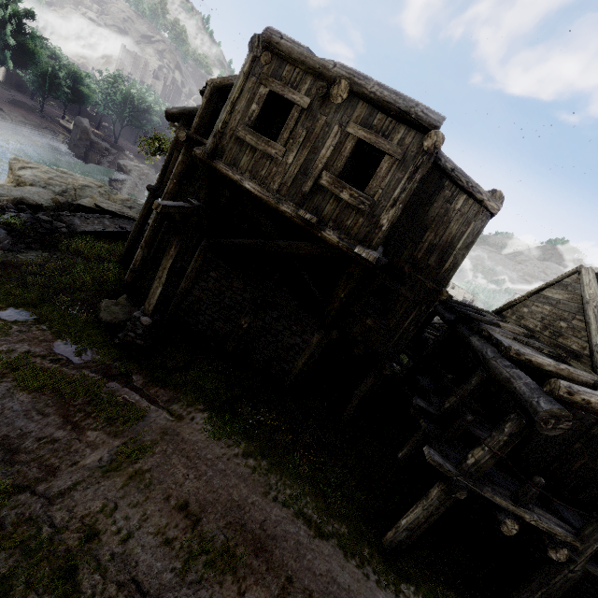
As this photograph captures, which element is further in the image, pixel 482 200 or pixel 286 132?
pixel 482 200

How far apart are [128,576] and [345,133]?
8.75 m

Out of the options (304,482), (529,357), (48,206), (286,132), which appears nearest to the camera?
(286,132)

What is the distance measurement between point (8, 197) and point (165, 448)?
64.4ft

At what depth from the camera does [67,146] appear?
4266cm

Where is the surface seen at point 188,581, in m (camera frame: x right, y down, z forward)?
(-1.73, 4.41, 4.66)

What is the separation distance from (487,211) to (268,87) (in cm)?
642

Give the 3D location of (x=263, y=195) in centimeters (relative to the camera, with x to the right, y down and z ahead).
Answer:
(-86, -247, 714)

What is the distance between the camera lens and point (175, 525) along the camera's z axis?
5238mm

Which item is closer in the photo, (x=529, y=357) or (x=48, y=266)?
(x=529, y=357)

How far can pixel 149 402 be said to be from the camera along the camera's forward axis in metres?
7.21

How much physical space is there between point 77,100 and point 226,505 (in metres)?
64.7

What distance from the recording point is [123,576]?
4.37 m

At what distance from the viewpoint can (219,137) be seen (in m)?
7.26

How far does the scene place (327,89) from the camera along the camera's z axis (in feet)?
21.1

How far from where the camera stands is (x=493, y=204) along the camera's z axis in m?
8.01

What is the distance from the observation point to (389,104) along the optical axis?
6188mm

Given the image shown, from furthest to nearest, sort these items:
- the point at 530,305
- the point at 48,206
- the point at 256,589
the point at 48,206, the point at 530,305, the point at 256,589

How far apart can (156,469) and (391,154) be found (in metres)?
8.02

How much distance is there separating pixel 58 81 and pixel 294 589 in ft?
212

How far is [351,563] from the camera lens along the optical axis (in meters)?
5.99

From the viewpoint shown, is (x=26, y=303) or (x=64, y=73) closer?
(x=26, y=303)

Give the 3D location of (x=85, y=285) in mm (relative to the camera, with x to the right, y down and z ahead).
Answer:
(-7883, -500, 11039)
